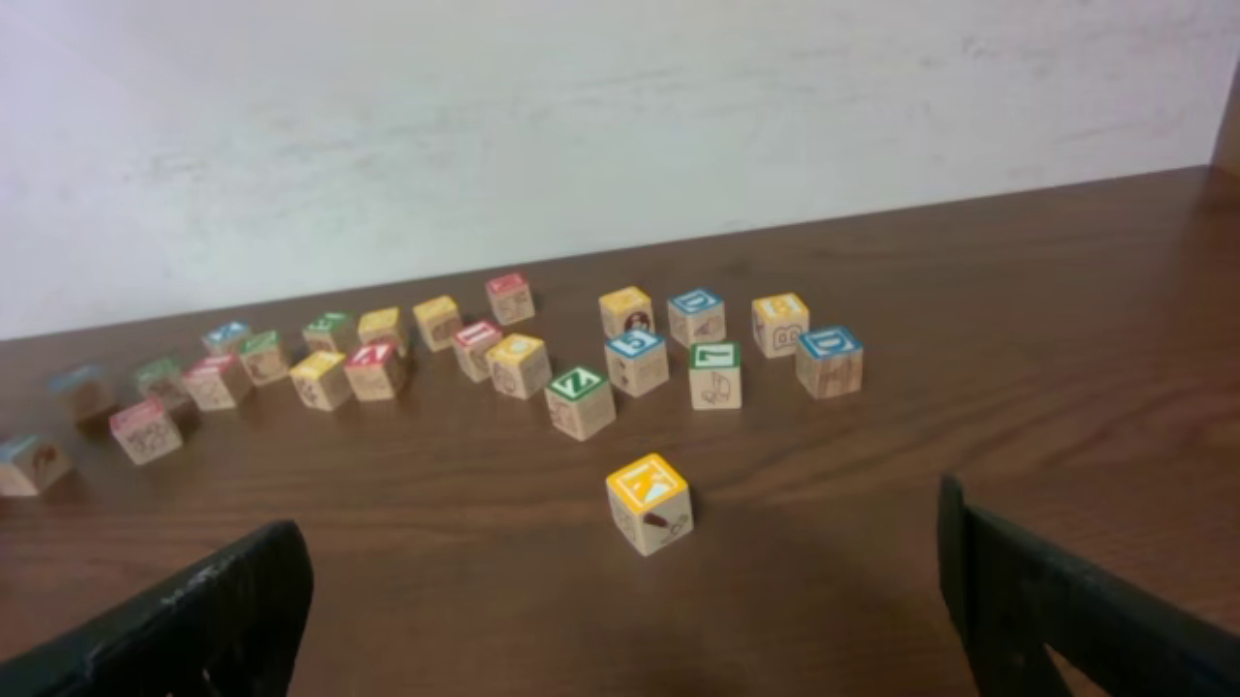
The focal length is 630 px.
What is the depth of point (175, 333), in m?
0.613
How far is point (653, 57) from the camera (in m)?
0.534
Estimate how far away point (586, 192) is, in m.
0.593
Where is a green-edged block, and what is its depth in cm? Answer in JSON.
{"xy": [578, 380], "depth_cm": 38.3}
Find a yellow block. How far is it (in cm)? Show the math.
Location: (648, 483)
Endpoints: (620, 497), (673, 468)
Size in pixels = sqrt((673 - 620)**2 + (497 - 468)**2) = 60 px
Real size ~ 2.9 cm
Depth = focal length * real size / size in pixels = 630 * 2.9 / 60 = 30.4 cm
